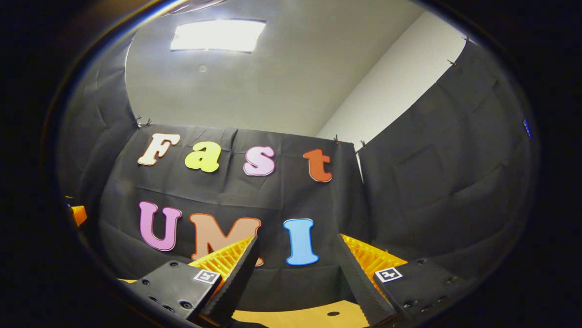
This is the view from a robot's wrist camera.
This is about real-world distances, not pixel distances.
the spot at pixel (x=221, y=167)–the spot at pixel (x=285, y=194) distance = 42.3 cm
distance camera to the spot at pixel (x=412, y=131) = 83.3 cm
distance from the spot at pixel (x=363, y=237) to the spot at pixel (x=383, y=100) = 144.0 cm
